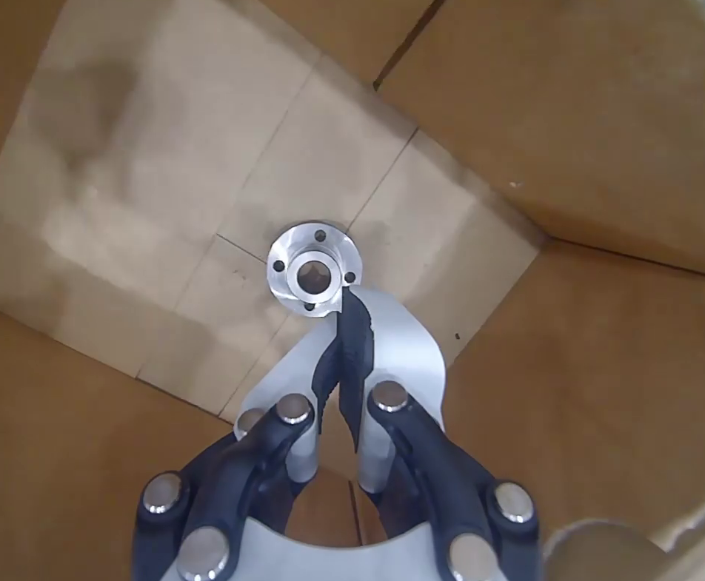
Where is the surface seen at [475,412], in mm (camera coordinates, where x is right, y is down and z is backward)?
(70, 71, -203)

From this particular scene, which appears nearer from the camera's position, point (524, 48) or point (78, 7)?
point (524, 48)

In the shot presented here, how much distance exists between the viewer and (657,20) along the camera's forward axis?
0.231 ft

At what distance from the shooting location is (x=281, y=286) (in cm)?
20.6

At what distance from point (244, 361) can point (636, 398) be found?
0.203 m

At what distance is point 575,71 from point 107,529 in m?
0.229

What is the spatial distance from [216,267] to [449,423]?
0.168m

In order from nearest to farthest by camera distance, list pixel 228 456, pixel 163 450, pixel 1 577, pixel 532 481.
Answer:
1. pixel 228 456
2. pixel 1 577
3. pixel 532 481
4. pixel 163 450

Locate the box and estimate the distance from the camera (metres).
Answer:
(624, 123), 0.103 metres

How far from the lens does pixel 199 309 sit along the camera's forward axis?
0.688ft

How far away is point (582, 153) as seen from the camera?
131 mm

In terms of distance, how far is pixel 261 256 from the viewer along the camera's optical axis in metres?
0.206

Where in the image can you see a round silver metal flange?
(312, 273)

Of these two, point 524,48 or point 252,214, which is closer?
point 524,48

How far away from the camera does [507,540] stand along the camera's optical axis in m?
0.060

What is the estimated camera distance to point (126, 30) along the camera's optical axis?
6.61 inches

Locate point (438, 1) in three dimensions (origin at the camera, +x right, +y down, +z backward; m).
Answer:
(0.027, -0.091, -0.113)

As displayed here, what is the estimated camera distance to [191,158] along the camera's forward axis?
0.616 ft

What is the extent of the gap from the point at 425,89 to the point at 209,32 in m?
0.108
